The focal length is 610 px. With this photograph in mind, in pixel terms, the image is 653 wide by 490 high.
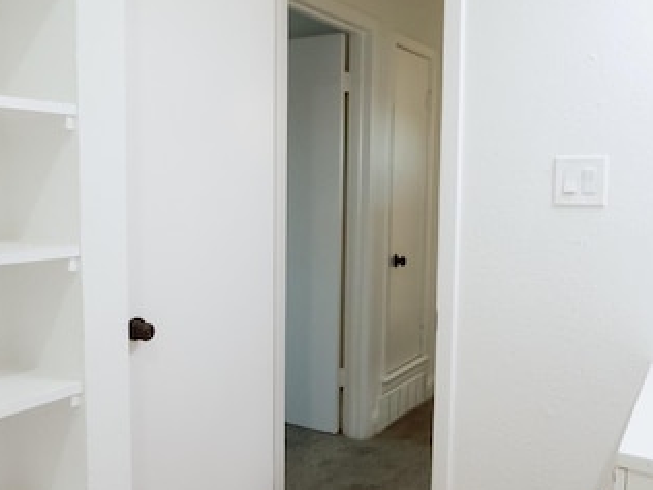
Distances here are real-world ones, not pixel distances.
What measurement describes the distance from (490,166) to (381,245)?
1527 mm

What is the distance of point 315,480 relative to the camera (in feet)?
9.10

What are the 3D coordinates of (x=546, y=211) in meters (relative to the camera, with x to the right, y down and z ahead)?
(0.59, -0.09, 1.65)

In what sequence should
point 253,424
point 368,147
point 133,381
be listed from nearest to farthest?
point 133,381
point 253,424
point 368,147

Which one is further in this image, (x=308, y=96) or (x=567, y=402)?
(x=308, y=96)

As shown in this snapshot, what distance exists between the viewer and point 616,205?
1.56 m

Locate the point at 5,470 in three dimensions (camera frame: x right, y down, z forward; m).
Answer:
(-0.83, 0.58, 1.59)

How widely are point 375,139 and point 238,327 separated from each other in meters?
1.49

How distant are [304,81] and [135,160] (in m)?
1.68

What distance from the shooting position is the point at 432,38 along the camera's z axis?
12.1 ft

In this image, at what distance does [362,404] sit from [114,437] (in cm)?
183

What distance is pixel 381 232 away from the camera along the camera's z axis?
321cm

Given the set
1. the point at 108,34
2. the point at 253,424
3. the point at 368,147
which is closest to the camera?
the point at 108,34

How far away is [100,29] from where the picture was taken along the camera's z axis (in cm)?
141

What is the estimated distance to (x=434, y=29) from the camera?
369 centimetres

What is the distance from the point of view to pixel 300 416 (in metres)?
3.38

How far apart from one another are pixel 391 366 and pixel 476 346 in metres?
1.71

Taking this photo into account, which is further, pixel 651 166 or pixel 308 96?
pixel 308 96

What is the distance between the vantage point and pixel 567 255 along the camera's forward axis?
1634 mm

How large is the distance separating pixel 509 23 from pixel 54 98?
3.88 feet

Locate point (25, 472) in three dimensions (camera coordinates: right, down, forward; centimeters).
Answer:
(-78, 59, 159)

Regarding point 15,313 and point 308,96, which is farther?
point 308,96

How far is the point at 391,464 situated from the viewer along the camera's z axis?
9.65ft
